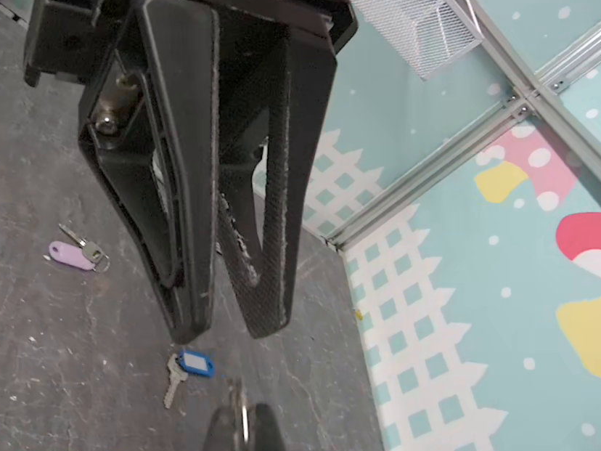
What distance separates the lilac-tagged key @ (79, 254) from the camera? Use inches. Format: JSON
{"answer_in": 18.8}
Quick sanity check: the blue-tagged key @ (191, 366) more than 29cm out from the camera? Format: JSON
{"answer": true}
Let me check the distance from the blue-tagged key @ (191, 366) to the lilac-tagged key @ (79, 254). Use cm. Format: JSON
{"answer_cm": 15.8}
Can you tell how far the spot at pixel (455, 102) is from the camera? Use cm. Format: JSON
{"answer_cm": 84.4}
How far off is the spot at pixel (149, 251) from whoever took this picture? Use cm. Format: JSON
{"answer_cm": 13.6}
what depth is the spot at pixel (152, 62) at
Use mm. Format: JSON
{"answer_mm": 115}
